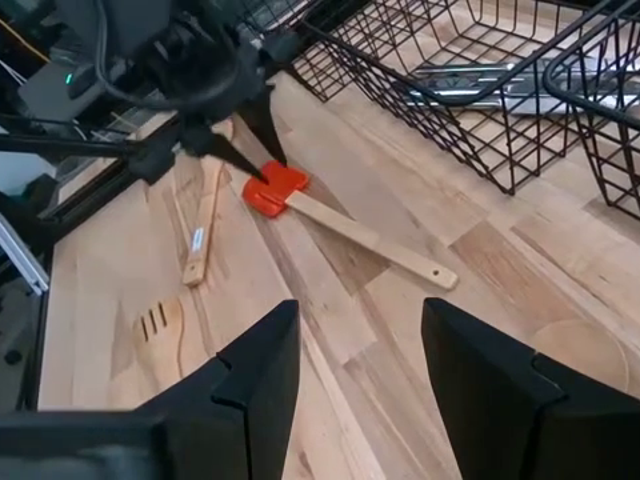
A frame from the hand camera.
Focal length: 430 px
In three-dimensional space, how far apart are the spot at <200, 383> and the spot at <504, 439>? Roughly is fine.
48 mm
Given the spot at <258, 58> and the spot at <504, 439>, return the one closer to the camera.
The spot at <504, 439>
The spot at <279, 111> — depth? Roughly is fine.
613 mm
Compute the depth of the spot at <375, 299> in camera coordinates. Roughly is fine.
354 mm
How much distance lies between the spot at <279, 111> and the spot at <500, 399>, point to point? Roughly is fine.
590 mm
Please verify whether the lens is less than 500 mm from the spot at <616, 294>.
Yep
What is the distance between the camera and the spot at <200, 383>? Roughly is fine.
65 mm
